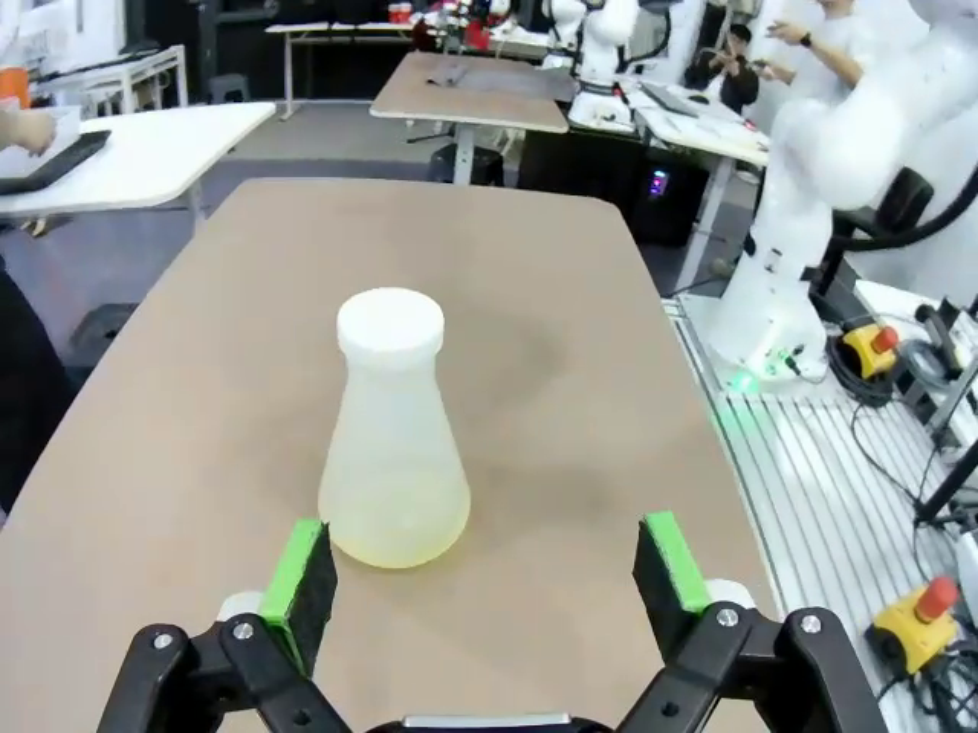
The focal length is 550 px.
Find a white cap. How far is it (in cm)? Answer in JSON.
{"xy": [388, 327], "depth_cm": 25.4}
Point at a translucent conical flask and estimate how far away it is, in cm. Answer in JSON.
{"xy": [395, 500], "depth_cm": 30.2}
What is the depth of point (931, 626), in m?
0.382
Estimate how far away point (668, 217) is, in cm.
271.1
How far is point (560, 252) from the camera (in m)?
0.685
